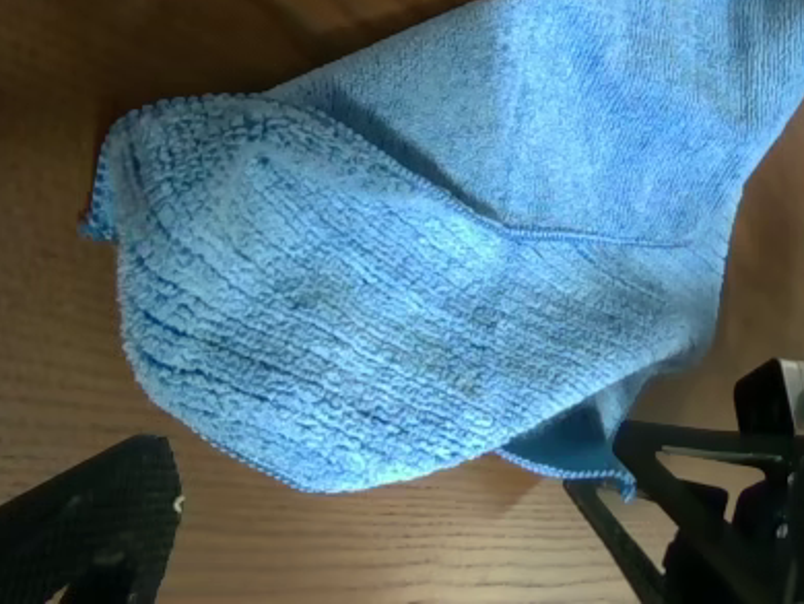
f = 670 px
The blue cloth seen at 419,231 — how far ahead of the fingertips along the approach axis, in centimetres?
Approximately 10.8 cm
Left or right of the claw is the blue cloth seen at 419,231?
Left
